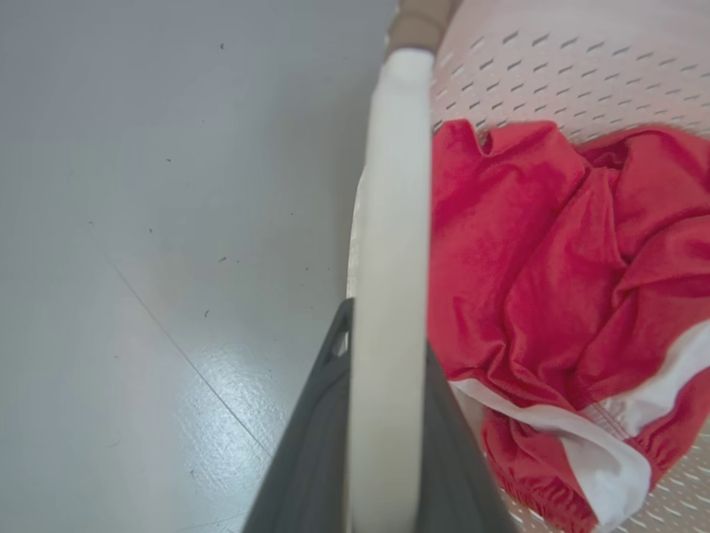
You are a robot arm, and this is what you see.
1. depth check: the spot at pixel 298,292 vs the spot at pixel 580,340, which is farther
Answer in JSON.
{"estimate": "spot at pixel 298,292"}
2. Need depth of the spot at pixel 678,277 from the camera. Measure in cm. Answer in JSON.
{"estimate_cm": 16.1}
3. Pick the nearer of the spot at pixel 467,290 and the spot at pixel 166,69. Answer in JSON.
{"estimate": "spot at pixel 467,290"}
